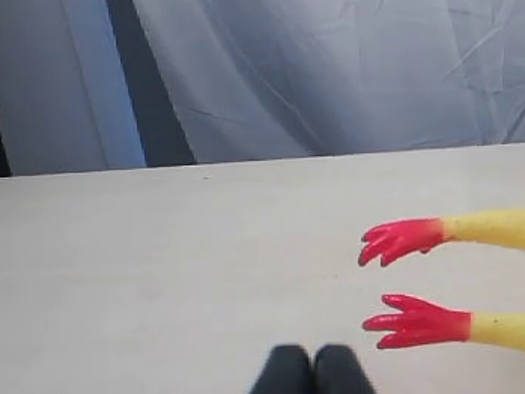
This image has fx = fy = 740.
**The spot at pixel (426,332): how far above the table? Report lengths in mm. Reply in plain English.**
It's 76 millimetres up.

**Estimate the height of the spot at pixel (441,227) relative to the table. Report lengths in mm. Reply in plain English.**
It's 97 millimetres up.

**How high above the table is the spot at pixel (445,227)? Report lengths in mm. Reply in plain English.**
Its height is 97 millimetres.

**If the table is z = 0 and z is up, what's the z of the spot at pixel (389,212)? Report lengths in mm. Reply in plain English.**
Its height is 0 millimetres.

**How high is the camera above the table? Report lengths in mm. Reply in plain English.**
The camera is at 283 millimetres.

